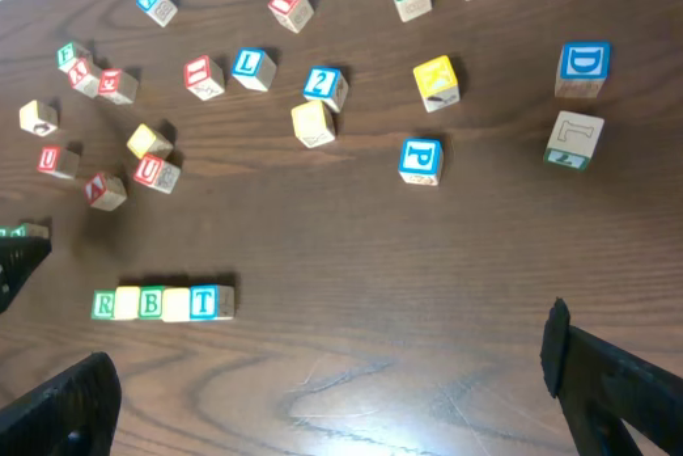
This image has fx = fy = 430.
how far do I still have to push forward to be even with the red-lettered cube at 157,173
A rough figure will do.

35 centimeters

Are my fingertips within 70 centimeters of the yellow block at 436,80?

yes

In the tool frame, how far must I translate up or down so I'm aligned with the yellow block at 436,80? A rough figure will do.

up 3 centimeters

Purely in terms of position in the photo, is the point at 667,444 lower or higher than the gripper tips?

lower

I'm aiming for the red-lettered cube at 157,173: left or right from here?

left

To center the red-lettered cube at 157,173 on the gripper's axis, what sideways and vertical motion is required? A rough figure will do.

left 17 centimeters, then down 7 centimeters

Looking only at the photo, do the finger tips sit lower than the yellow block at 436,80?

yes

